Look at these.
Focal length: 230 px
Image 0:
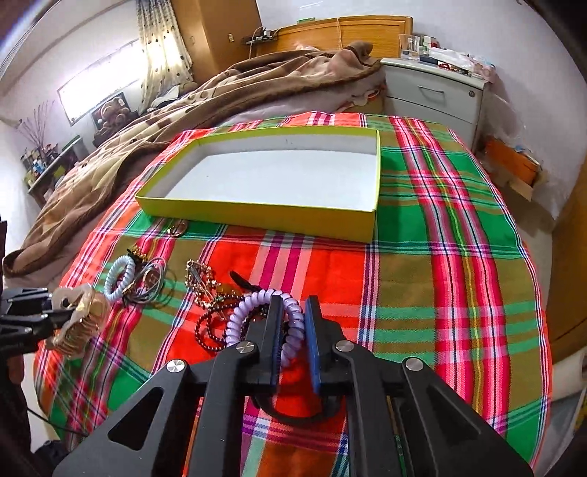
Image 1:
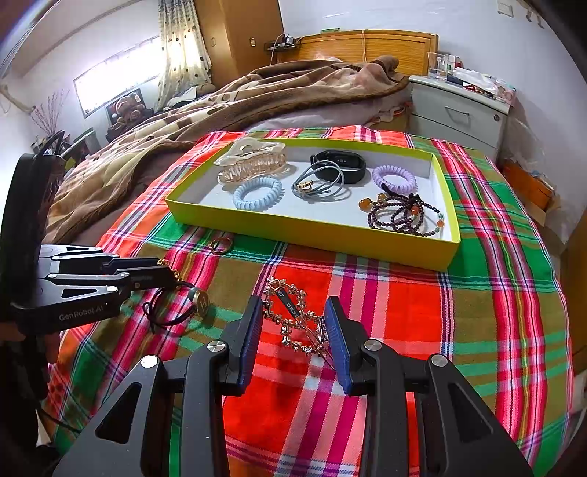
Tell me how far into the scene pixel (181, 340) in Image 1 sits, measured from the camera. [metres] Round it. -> 0.14
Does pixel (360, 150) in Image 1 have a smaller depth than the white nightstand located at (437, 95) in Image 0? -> Yes.
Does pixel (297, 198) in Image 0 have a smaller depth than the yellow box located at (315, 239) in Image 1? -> No.
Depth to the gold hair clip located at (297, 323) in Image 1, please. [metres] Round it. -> 0.12
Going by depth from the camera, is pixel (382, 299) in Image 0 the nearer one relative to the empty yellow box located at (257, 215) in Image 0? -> Yes.
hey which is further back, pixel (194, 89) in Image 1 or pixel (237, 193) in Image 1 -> pixel (194, 89) in Image 1
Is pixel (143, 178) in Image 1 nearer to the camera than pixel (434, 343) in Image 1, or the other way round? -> pixel (434, 343) in Image 1
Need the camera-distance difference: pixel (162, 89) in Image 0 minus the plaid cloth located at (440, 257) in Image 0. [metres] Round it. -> 1.58
